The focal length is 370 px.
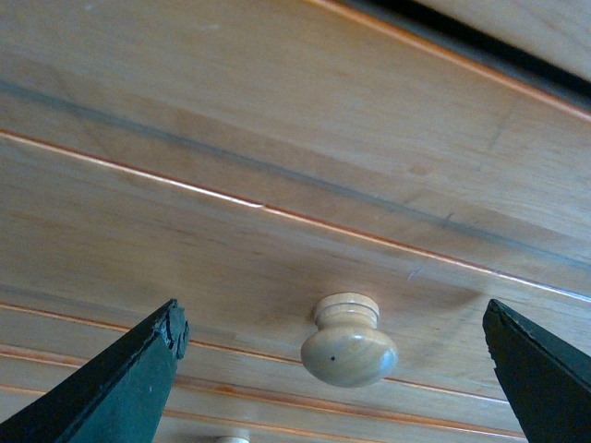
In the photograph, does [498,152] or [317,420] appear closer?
[498,152]

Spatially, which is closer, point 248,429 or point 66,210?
point 66,210

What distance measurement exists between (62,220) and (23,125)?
0.99 inches

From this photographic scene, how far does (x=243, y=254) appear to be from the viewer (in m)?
0.091

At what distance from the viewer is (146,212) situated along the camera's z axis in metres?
0.083

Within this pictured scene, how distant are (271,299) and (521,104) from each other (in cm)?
7.5

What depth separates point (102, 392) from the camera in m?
0.064

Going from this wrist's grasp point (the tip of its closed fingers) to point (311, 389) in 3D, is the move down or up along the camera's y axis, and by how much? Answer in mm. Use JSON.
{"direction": "down", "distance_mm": 46}

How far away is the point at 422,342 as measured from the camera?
4.71 inches

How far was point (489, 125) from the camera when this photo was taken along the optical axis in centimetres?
6.4

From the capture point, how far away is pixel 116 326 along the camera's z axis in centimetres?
12.1

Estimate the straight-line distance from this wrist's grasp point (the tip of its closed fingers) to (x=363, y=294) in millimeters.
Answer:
11

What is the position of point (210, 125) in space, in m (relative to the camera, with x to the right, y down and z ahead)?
(-0.016, -0.018, 0.066)

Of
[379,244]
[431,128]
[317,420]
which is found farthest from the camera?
[317,420]

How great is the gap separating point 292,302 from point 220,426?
129 millimetres

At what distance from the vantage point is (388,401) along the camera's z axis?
0.523 ft

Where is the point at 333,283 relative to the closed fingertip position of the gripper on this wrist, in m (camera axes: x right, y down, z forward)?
(0.002, -0.007, -0.002)

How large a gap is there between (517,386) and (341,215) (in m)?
0.059

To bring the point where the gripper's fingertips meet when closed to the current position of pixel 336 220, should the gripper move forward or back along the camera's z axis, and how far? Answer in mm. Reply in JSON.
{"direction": "back", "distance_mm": 19}

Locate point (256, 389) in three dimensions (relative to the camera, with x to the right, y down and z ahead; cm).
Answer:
(-1.7, 7.0, 15.5)

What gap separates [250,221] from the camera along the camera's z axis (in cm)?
8.3

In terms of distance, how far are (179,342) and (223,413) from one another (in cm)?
10.3

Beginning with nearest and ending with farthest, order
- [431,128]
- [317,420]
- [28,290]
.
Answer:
[431,128], [28,290], [317,420]

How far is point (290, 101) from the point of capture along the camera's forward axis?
0.205 ft

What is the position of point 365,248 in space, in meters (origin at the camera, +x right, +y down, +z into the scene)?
(0.016, 0.005, 0.088)

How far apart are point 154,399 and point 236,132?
0.063 meters

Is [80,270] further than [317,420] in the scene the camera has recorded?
No
